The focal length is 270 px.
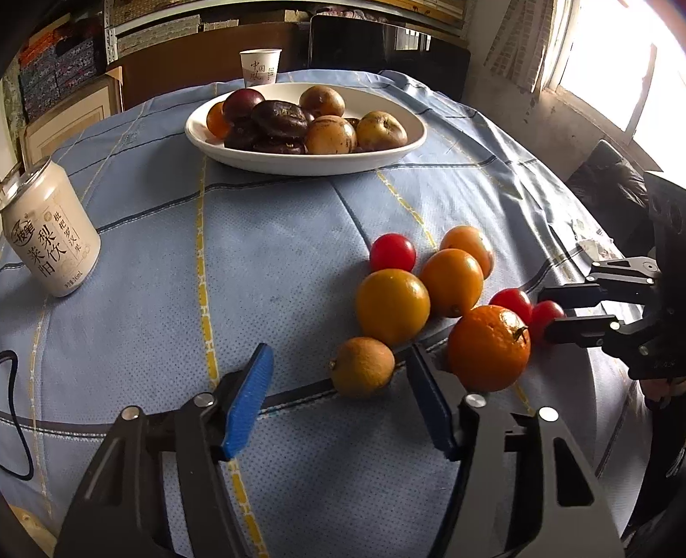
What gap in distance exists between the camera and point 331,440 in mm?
102

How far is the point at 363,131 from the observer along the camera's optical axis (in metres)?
0.201

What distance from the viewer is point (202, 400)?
0.229 feet

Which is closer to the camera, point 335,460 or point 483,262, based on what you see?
point 335,460

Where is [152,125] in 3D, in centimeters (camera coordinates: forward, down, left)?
(27.7, -23.7, 29.0)

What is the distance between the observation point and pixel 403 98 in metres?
0.417

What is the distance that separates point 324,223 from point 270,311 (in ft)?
0.247

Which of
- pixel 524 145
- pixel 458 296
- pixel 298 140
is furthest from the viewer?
pixel 524 145

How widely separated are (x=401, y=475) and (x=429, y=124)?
43.5 centimetres

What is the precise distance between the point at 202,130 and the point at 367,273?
22.6cm

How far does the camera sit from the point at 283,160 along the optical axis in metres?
0.165

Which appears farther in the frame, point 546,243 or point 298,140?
point 546,243

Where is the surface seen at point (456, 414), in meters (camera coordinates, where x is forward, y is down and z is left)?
(0.069, 0.041, -0.035)

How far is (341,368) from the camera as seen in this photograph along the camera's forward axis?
10.6 cm

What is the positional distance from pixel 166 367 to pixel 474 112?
60.4 centimetres

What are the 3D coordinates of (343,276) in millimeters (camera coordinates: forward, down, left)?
(156, -2, 0)

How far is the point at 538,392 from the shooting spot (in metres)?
0.122

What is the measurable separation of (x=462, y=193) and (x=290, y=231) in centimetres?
17.7

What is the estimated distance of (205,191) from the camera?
185 millimetres

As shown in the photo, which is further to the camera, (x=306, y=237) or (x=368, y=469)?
(x=306, y=237)

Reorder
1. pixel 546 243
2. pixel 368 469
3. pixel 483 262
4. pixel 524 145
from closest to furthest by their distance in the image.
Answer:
pixel 368 469 → pixel 483 262 → pixel 546 243 → pixel 524 145

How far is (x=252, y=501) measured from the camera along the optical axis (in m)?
0.079

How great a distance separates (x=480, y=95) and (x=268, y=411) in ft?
5.904
